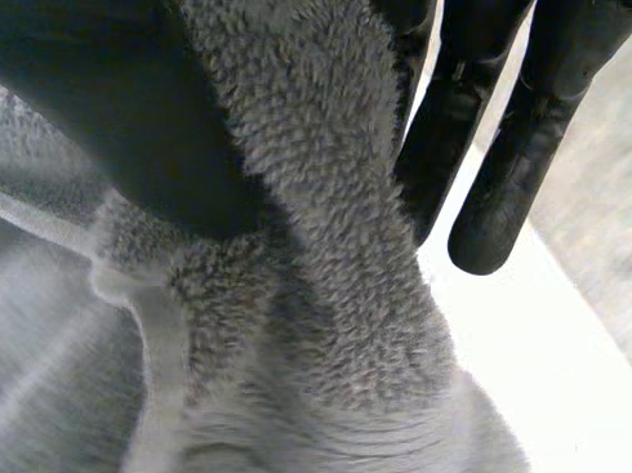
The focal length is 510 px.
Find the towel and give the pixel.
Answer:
[302, 343]

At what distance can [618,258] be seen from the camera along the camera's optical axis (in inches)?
23.34

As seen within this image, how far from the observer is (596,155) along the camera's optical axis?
0.60m

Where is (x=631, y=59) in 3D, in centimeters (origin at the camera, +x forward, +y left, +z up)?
(57.2, -35.5, 19.9)

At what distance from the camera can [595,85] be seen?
602 mm

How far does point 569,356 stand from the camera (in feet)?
1.71

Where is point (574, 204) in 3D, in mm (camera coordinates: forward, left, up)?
(625, -321, 40)

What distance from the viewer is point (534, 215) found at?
26.06 inches

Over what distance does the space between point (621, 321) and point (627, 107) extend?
0.818 ft

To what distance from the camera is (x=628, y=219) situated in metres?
0.58

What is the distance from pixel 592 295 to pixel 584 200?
11.8 cm

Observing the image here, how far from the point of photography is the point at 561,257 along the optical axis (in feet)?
2.10

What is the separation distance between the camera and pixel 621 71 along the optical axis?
1.904 ft
